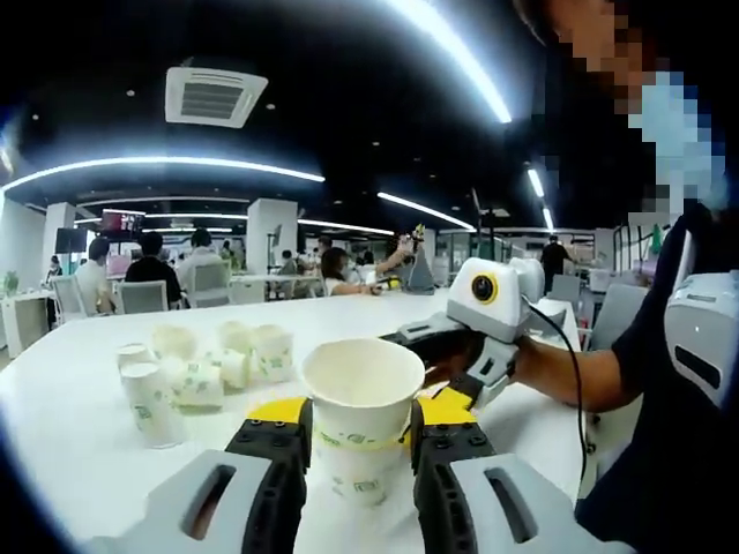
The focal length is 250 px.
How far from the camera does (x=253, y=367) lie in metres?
0.347

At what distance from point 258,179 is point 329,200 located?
1635mm

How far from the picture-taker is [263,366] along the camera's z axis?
1.110 feet

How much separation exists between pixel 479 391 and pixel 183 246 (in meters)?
5.735

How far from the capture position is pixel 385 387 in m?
0.145

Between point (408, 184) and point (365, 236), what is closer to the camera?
point (408, 184)

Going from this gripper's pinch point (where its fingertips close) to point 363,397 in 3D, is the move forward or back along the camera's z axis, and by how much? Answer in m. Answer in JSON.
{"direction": "forward", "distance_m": 0.020}

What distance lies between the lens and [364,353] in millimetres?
154

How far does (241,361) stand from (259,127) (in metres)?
3.008

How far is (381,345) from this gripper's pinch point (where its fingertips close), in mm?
36

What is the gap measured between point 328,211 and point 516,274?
5.089 meters

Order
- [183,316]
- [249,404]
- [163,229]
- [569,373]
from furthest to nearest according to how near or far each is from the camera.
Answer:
[163,229] > [183,316] > [249,404] > [569,373]

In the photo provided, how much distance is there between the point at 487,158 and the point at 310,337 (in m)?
3.633

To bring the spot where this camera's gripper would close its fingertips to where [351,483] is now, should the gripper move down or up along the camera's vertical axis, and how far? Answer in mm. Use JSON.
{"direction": "down", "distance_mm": 71}

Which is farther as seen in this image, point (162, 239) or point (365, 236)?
point (365, 236)

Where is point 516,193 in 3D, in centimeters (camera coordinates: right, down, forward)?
(298.7, -191.4, 394.7)

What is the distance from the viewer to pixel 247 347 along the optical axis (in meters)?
0.338

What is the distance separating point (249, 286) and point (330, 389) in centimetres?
279.0

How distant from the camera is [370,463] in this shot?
0.113 m

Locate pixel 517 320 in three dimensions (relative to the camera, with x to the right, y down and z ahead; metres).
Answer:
(0.127, 0.026, 0.177)

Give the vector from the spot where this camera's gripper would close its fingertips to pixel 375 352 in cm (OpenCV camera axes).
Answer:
(0.8, -1.0, 3.0)

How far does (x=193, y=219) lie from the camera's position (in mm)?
4213

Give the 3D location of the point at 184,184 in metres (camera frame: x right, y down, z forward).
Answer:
(-3.499, -2.020, 3.410)

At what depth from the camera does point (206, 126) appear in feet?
6.318

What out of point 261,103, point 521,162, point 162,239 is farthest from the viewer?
point 521,162

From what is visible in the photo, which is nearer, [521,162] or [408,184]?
[521,162]

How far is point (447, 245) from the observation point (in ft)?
16.997
